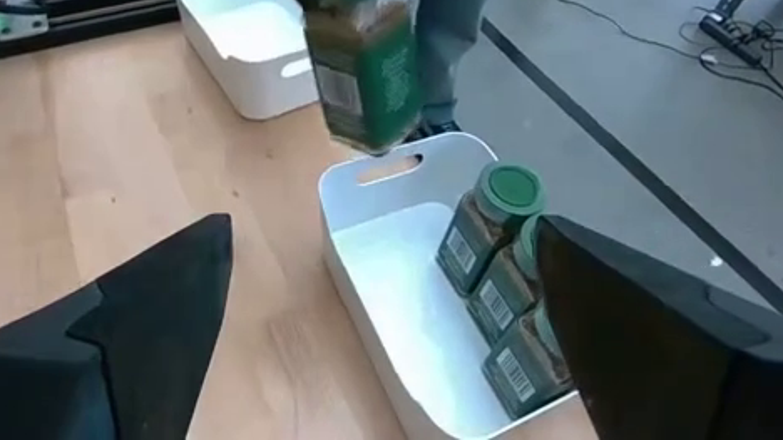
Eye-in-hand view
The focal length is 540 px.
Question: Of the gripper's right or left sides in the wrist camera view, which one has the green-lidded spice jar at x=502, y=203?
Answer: right

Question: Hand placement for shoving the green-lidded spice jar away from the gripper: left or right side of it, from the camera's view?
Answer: left

